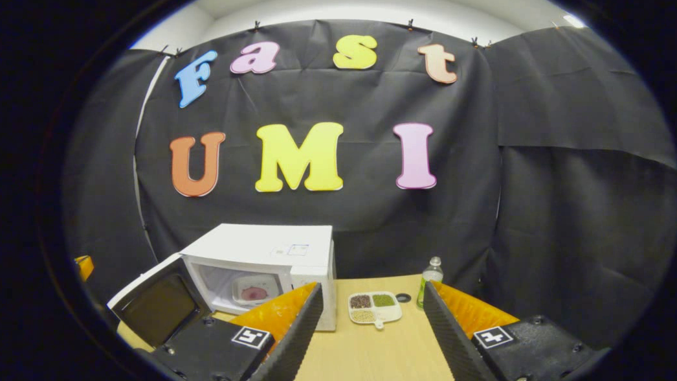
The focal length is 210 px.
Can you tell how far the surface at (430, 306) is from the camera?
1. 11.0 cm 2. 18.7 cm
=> 1.
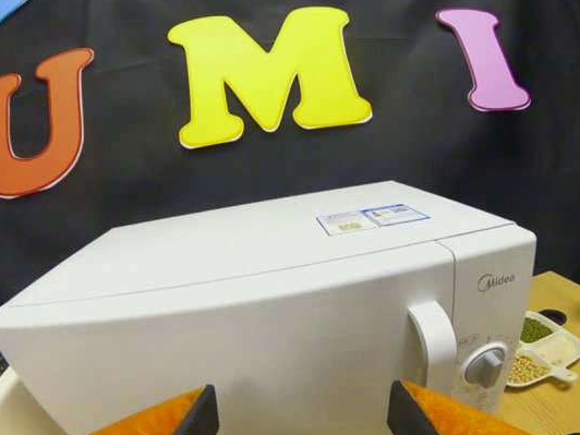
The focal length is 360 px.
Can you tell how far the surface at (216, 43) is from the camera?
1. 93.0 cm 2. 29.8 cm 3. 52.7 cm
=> 3.
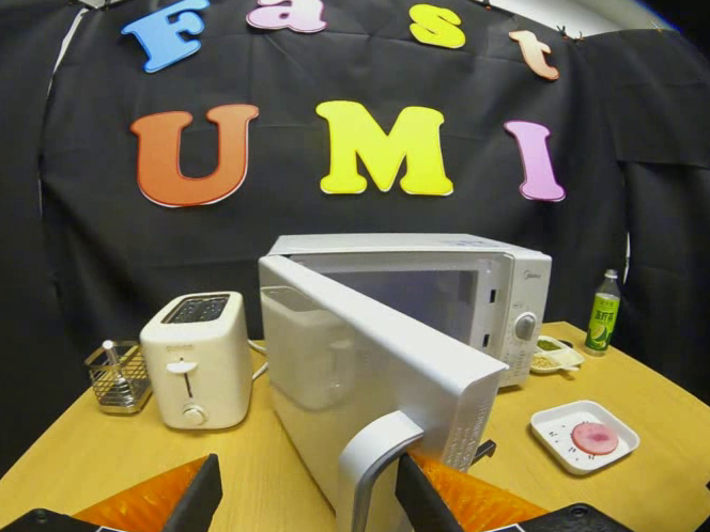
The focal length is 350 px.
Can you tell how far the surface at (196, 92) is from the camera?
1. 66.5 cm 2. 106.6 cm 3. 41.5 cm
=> 1.
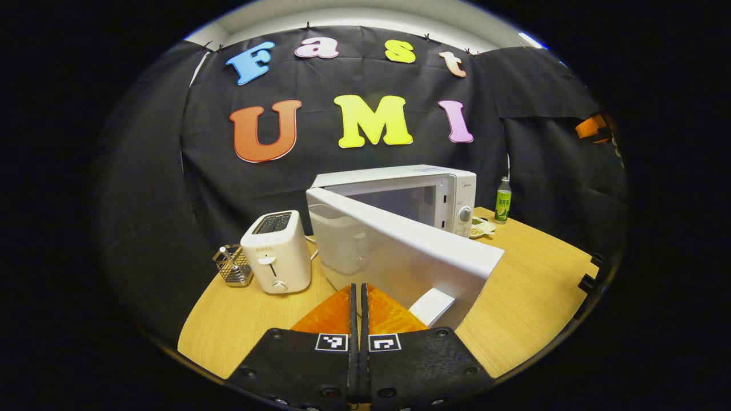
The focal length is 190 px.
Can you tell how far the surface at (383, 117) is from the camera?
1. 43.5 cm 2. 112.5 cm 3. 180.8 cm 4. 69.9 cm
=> 4.
